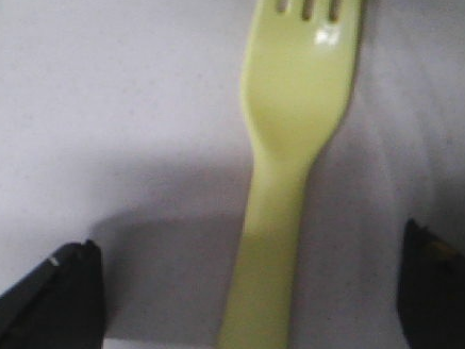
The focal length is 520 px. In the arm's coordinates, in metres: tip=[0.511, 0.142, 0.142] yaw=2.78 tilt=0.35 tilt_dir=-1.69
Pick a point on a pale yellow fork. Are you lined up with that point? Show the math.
Pale yellow fork: at (298, 72)
Spot straight below the gripper: (254, 272)
Error right in the picture ≈ 0.011 m
Error up in the picture ≈ 0.046 m
Picture right, in the arm's axes = (cos(yaw), sin(yaw)) = (cos(2.78), sin(2.78)) = (-0.935, 0.354)
Picture up, in the arm's axes = (-sin(yaw), cos(yaw)) = (-0.354, -0.935)
Move = error right × picture right + error up × picture up = 0.011 × (-0.935, 0.354) + 0.046 × (-0.354, -0.935) = (-0.027, -0.039) m
Goal = tip + move = (0.511, 0.142) + (-0.027, -0.039) = (0.484, 0.103) m
Length of the move = √((-0.027)² + (-0.039)²) = 0.047 m
Lined up (within 0.02 m)? 0.047 ≥ 0.02, so no
